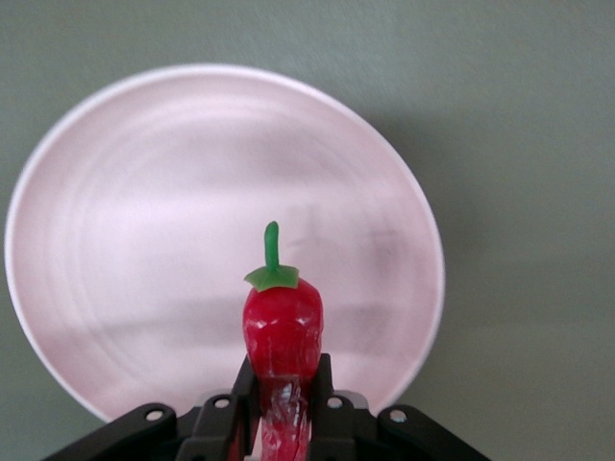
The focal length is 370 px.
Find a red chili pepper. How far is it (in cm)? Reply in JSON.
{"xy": [282, 311], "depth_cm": 12.6}
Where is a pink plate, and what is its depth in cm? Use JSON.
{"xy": [148, 196], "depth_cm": 17.3}
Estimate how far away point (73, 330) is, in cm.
18.3
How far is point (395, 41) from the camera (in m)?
0.160
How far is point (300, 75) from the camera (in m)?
0.164
